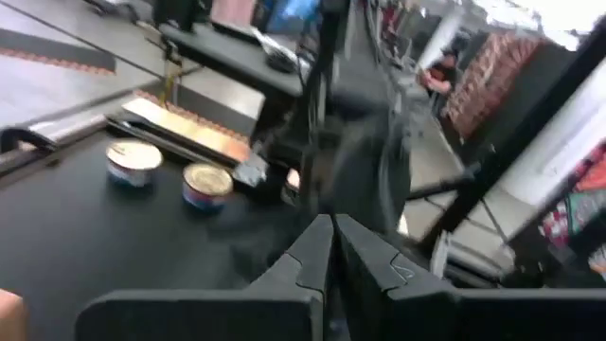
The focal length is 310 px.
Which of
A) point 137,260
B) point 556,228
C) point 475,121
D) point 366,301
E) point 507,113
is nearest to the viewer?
point 366,301

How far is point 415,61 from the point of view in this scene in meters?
4.505

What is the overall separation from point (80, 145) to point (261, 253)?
38.9 cm

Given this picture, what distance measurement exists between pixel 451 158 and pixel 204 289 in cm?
413.4

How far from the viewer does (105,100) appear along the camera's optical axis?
2.186 m

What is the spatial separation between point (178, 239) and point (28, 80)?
236.4cm

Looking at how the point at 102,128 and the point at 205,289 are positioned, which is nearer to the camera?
the point at 205,289

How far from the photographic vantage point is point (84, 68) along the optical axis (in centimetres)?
241.9

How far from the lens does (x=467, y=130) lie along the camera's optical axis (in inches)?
164.32

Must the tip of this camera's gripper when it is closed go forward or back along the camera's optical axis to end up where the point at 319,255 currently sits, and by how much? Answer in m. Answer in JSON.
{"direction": "back", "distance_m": 0.037}

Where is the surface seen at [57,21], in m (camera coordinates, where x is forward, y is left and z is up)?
(2.882, 2.357, 1.443)

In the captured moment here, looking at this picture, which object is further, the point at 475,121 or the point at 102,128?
the point at 475,121

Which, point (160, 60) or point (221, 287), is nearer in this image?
point (221, 287)

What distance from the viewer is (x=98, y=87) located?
2281mm

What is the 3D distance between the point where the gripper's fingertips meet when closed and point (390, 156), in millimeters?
117

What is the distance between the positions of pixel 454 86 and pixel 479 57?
1.542 ft

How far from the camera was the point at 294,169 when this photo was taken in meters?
0.662

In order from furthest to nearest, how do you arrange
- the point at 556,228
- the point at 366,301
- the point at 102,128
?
the point at 556,228 > the point at 102,128 > the point at 366,301

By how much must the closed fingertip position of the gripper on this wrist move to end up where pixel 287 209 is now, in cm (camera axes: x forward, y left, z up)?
(53.1, 4.8, -5.7)

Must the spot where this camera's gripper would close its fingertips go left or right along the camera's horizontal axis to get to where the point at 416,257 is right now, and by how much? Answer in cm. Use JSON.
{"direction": "right", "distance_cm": 22.4}

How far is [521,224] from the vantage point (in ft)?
10.481

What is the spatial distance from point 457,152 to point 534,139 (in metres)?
4.005

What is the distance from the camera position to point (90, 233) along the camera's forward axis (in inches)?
16.91

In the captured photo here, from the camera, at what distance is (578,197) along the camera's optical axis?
7.747 feet

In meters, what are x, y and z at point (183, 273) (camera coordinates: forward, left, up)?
(0.437, 0.175, -0.143)

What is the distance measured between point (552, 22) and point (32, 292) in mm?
4929

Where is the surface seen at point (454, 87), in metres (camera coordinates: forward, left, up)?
(4.322, -2.104, 1.215)
